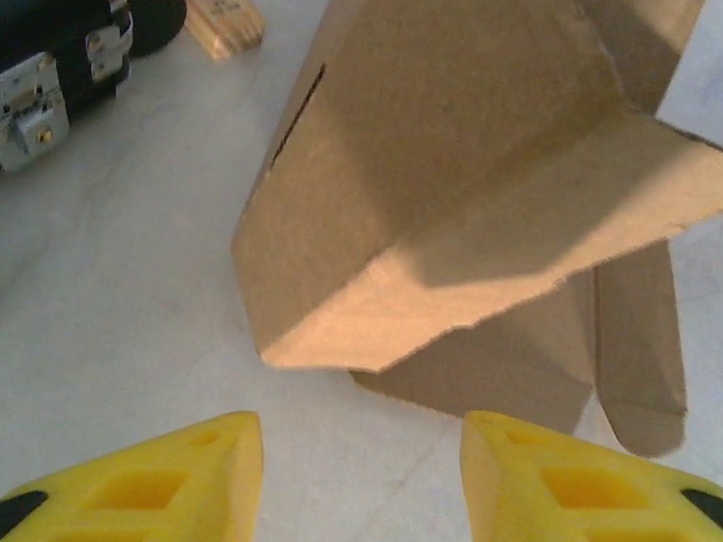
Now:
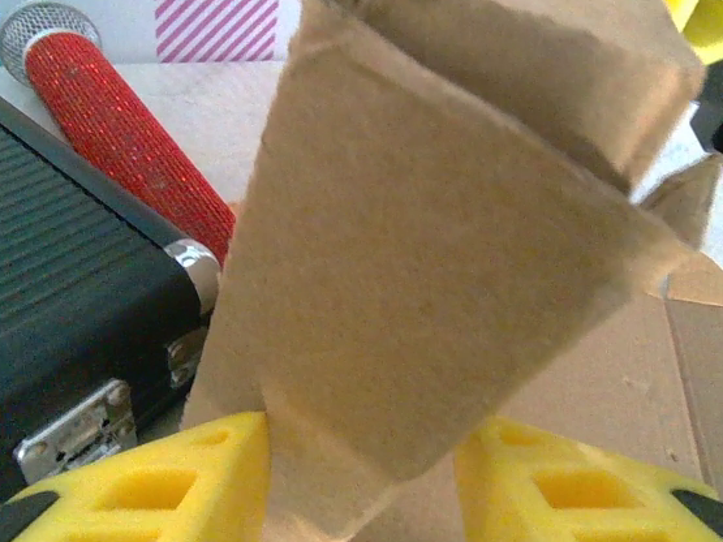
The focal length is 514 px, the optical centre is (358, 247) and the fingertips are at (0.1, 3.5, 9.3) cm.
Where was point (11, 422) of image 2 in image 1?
out of view
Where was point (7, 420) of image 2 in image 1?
out of view
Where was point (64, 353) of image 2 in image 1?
out of view
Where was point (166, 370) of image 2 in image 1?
[86, 60]
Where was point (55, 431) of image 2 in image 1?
out of view
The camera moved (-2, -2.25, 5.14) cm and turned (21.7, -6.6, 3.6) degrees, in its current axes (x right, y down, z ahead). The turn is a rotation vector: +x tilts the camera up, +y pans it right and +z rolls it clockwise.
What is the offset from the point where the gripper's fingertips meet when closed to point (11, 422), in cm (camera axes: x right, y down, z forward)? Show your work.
Same point in image 1: out of view, so can't triangulate
Estimated depth ~ 10.4 cm
Right of the camera = (x - centre x) * depth / focal length = (11 - 358) * 10.4 / 514 = -7.0 cm
Down from the camera = (y - centre y) * depth / focal length = (422 - 247) * 10.4 / 514 = 3.5 cm
Offset = (right, down, depth) - fingertips = (-7.0, 3.5, 10.4) - (0.1, 3.5, 9.3) = (-7.1, 0.0, 1.1) cm
Between the fingers? no
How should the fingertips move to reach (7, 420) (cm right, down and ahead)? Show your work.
Same point in image 1: out of view, so can't triangulate
Estimated depth ~ 10.3 cm
Right of the camera ~ -7.2 cm
Down from the camera ~ 3.5 cm
Offset = (right, down, depth) - fingertips = (-7.2, 3.5, 10.3) - (0.1, 3.5, 9.3) = (-7.3, 0.0, 1.0) cm
Between the fingers? no
